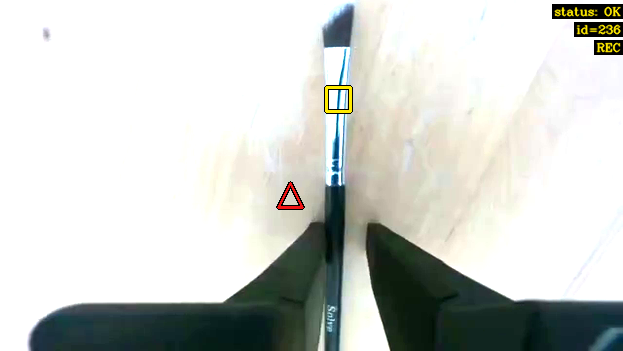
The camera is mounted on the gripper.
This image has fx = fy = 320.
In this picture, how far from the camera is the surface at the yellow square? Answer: roughly 72 mm
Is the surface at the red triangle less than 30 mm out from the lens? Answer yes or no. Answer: no
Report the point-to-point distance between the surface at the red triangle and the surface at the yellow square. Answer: roughly 26 mm
